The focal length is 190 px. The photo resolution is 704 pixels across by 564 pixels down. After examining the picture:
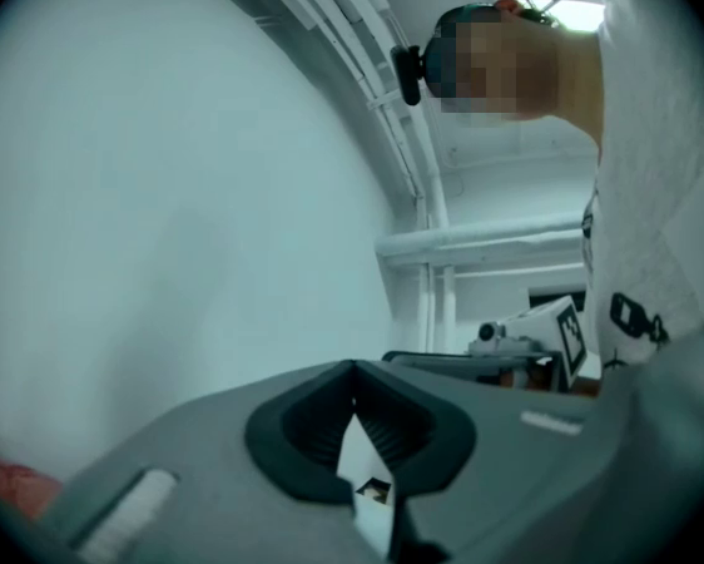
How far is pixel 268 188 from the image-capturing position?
634mm

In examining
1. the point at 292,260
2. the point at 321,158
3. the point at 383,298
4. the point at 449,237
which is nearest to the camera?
the point at 292,260

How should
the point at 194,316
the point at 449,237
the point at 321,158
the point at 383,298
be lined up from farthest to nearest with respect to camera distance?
1. the point at 383,298
2. the point at 449,237
3. the point at 321,158
4. the point at 194,316

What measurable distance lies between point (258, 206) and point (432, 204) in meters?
1.51

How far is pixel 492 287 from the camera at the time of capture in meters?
1.37

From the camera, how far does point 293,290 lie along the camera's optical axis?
2.393ft

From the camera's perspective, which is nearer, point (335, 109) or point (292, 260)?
point (292, 260)

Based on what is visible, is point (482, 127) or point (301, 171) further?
point (482, 127)

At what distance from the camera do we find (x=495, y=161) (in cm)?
147.8

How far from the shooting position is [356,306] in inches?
43.99

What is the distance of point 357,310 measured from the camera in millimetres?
1128

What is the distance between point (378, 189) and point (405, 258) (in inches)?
25.38

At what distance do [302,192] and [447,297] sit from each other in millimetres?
1232

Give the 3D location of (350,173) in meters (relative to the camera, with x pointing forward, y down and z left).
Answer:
(1.135, -0.717, 0.008)

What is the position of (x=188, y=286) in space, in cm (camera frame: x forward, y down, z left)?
(40.7, 1.7, 43.6)

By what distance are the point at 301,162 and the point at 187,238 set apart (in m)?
0.62

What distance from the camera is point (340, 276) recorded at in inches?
39.35

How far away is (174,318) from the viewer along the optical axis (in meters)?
0.37

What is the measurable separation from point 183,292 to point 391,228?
1606mm

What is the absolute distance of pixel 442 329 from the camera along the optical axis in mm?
1483

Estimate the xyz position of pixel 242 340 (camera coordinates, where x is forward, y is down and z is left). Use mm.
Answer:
(532, 188, 343)

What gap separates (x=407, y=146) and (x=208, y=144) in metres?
1.36

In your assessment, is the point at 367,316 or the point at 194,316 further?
the point at 367,316
